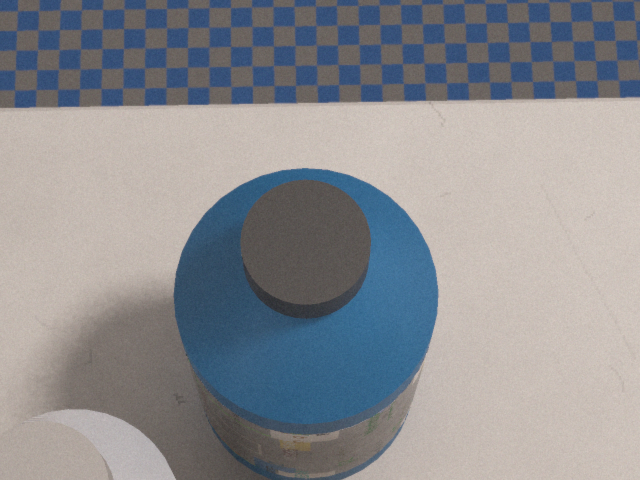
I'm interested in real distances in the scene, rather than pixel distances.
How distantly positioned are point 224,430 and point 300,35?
1010 mm

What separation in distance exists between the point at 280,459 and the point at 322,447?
0.026m

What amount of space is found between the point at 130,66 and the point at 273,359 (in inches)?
42.25

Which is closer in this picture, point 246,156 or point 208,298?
point 208,298

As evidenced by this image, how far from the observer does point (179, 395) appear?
1.690 feet

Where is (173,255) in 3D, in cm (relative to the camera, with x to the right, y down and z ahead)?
(-4.7, 0.5, 52.8)

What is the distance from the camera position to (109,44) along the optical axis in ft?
4.750

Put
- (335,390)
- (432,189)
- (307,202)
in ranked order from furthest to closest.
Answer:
(432,189), (335,390), (307,202)

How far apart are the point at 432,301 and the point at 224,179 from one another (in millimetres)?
140

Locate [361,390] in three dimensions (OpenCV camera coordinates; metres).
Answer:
(0.010, 0.037, 0.405)

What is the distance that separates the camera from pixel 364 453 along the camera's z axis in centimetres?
47.7

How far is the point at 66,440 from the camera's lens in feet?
1.158

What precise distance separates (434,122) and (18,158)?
0.138m

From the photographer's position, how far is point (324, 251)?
37.3cm

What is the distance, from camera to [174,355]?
51.9 cm

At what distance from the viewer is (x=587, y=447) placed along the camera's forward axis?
511 millimetres

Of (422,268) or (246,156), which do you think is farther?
(246,156)

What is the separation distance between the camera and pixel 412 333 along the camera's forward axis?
1.339ft

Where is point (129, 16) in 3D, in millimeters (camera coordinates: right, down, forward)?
(-170, -200, 1456)

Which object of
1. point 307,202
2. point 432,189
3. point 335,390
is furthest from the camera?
point 432,189

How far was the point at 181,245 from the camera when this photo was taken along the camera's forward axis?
530mm

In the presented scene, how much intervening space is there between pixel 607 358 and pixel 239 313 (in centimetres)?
16.8

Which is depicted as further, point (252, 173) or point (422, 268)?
point (252, 173)
